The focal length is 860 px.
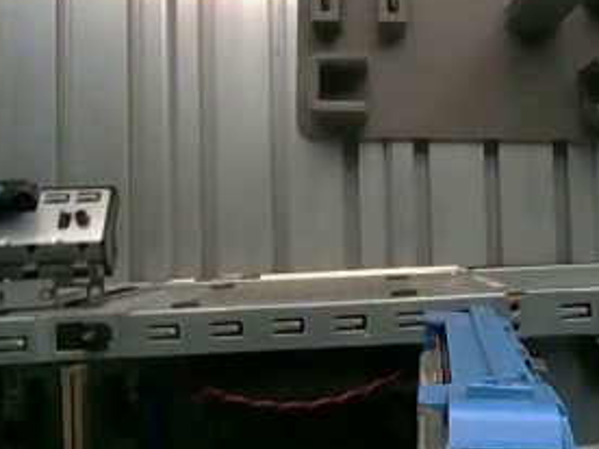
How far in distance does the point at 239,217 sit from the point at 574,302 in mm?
228

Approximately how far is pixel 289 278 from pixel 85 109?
0.15 metres

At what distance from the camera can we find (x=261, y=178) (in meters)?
0.49

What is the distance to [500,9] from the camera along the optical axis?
0.47 m

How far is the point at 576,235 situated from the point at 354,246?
0.409 ft

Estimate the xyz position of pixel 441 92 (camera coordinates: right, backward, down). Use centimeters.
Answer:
(8.0, -47.1, -7.4)

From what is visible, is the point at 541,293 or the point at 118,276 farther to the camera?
the point at 118,276

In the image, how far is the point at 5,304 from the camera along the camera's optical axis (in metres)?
0.36

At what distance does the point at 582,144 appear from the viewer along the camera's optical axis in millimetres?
471

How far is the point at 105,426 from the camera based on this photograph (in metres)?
0.47

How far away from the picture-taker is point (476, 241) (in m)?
0.47

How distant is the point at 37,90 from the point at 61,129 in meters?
0.03

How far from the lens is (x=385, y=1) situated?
17.79 inches

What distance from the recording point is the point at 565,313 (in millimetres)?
303

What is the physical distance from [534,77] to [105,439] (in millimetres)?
302

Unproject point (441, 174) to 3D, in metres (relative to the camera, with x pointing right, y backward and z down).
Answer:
(0.080, -0.476, -0.028)

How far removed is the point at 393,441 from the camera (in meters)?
0.46

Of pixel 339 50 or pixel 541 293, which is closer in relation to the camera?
pixel 541 293

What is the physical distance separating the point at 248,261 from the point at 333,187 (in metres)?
0.06

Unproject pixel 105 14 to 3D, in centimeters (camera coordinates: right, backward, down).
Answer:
(-10.8, -49.5, -11.9)
